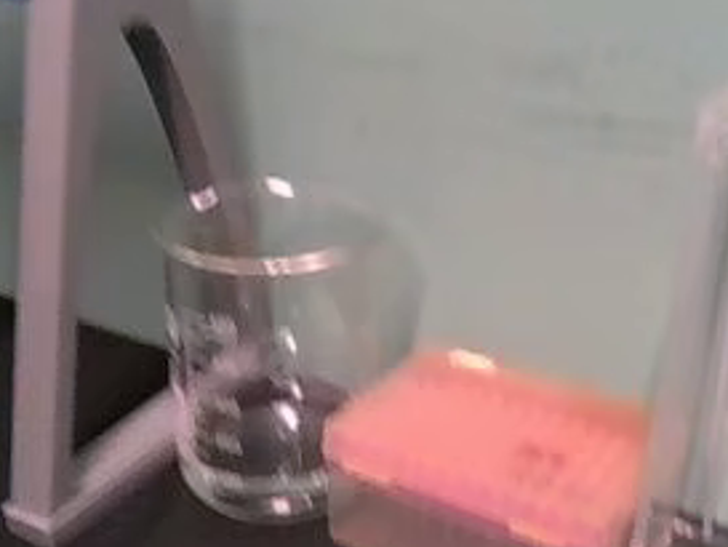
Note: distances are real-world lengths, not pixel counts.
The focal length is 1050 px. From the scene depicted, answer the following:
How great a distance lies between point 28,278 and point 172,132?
94 millimetres

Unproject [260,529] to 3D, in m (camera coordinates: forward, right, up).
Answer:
(0.424, -0.042, -0.105)

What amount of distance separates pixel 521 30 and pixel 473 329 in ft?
0.436

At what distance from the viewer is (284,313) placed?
389 millimetres

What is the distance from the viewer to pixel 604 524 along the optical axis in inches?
13.73

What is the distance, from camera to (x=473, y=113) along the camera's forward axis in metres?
0.428

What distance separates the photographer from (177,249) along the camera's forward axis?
39.1 centimetres

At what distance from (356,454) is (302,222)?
11.4 centimetres

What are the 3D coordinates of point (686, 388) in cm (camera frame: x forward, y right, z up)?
(38.3, 11.8, -4.2)

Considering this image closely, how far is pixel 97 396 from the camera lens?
520 millimetres

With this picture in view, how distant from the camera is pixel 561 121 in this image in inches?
16.10

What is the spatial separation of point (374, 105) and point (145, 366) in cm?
19.4

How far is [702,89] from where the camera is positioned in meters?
0.377

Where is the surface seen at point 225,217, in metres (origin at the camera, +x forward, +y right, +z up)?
(0.459, -0.060, 0.024)

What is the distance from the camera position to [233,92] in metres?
0.489

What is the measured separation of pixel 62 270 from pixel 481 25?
0.185 m

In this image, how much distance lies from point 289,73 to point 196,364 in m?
0.142

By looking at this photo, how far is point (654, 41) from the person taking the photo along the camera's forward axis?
1.245 ft
